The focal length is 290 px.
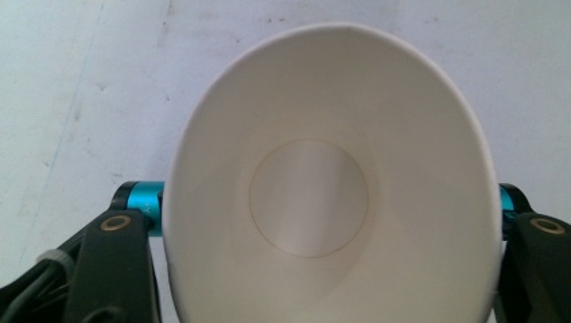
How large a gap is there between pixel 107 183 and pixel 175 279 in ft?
0.338

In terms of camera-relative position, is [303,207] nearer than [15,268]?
Yes

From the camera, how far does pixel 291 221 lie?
10.8cm

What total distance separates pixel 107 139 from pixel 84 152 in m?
0.013

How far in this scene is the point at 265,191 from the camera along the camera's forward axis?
4.32 inches

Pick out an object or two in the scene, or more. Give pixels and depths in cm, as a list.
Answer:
- cup (323, 195): 10.9 cm

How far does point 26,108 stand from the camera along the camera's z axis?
0.506 ft

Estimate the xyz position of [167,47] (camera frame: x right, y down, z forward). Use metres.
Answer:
(-0.063, -0.061, 0.156)

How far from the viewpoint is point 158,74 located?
6.06 inches

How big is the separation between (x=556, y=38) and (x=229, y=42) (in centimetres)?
16.7

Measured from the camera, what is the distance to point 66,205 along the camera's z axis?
0.144 m

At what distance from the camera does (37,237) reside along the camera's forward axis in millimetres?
142

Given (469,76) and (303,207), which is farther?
(469,76)

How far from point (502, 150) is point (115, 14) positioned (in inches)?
8.44

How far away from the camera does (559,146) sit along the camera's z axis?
0.138 meters

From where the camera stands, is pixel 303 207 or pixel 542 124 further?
pixel 542 124

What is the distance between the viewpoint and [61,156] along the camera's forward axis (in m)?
0.149

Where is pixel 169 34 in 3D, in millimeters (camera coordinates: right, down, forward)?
(-63, -69, 158)
